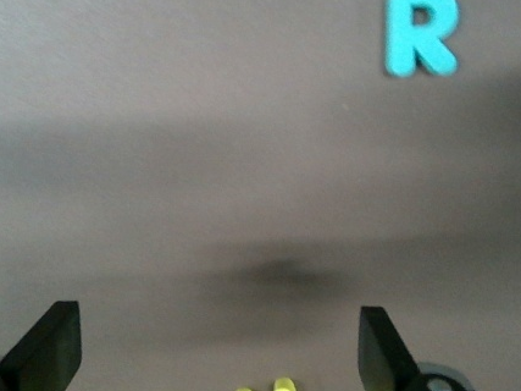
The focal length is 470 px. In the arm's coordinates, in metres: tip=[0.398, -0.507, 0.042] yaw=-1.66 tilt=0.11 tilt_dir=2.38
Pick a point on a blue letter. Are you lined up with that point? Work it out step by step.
Blue letter: pixel (413, 40)
Spot straight below the gripper: (235, 266)
Gap right in the image ≈ 0.074 m
Gap up in the image ≈ 0.098 m
Image right, in the arm's axes = (cos(yaw), sin(yaw)) = (cos(-1.66), sin(-1.66)) = (-0.089, -0.996)
Image up, in the arm's axes = (-sin(yaw), cos(yaw)) = (0.996, -0.089)
Move = gap right * image right + gap up * image up = 0.074 * (-0.089, -0.996) + 0.098 * (0.996, -0.089) = (0.091, -0.082) m
Goal = tip + move = (0.398, -0.507) + (0.091, -0.082) = (0.489, -0.589) m
Distance to move = sqrt(0.091^2 + (-0.082)^2) = 0.122 m
Lined up (within 0.02 m)? 0.122 >= 0.02, so no
